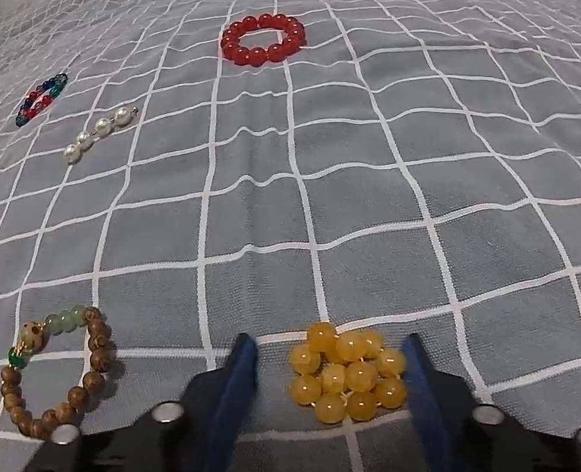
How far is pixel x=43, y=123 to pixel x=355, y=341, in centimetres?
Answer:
28.8
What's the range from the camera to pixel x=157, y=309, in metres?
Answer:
0.128
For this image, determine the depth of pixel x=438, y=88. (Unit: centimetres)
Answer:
19.3
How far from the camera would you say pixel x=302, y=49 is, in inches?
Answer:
9.5
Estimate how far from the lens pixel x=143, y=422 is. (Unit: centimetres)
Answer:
7.2
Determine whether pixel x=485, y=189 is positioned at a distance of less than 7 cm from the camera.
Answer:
No
